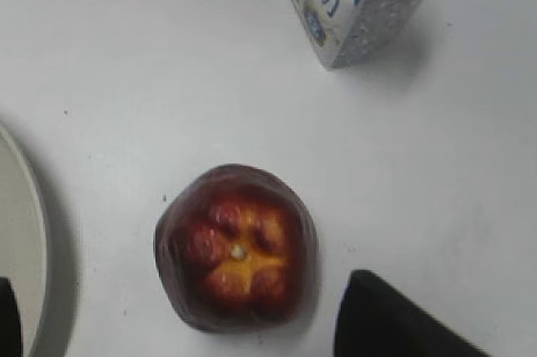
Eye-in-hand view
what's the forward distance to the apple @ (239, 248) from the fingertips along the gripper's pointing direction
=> 70 millimeters
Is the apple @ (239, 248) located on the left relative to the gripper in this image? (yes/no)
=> no
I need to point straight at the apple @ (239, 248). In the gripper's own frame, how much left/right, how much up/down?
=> 21 millimeters right, then 21 millimeters down
